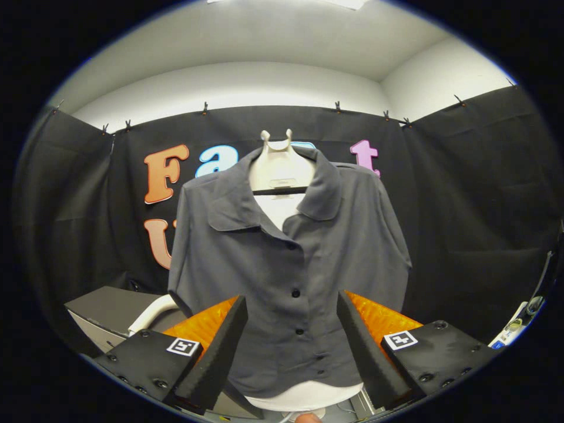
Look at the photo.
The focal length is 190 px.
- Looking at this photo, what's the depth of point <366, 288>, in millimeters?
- 323 mm.
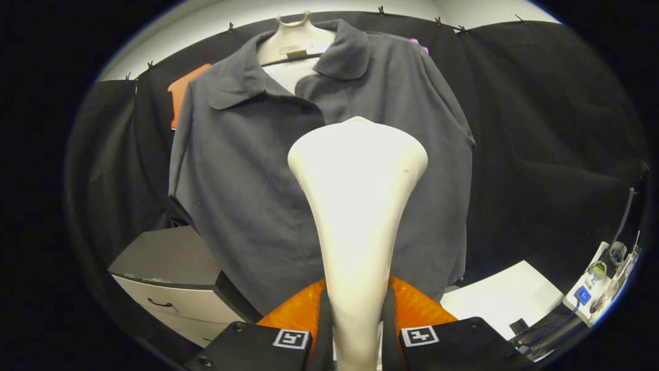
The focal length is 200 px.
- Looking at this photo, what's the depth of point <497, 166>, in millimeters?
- 863 mm.
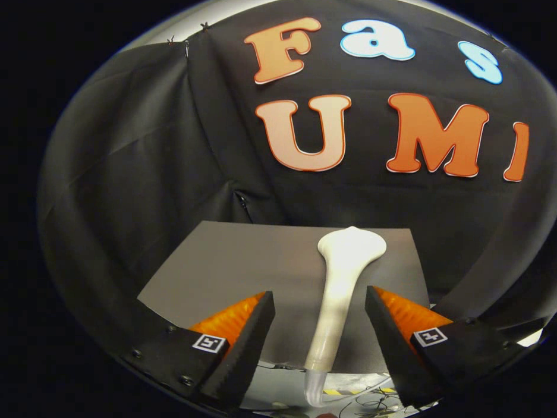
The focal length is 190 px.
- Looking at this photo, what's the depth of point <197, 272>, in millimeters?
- 365 mm.
